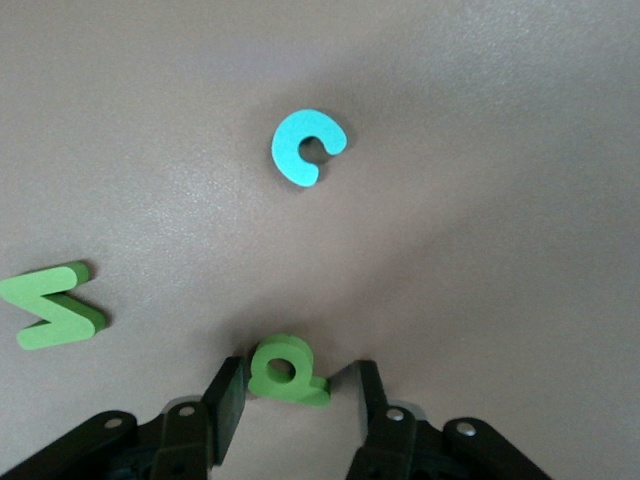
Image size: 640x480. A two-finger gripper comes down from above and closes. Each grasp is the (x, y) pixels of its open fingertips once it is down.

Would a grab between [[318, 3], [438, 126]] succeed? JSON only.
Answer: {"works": false, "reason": "misses"}

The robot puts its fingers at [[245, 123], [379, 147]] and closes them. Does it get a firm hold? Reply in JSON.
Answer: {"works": true}

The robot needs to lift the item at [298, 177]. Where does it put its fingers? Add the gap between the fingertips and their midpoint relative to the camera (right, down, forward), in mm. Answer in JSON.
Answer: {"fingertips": [[271, 203], [343, 86]], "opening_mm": 47, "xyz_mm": [-6, -34, 135]}

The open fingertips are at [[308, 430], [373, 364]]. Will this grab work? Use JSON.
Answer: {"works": false, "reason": "slips"}

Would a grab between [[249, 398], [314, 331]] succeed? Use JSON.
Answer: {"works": true}

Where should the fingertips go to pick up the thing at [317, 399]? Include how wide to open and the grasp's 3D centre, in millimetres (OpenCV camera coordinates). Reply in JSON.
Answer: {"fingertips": [[235, 388], [337, 357]], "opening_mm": 43, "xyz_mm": [-15, 51, 153]}

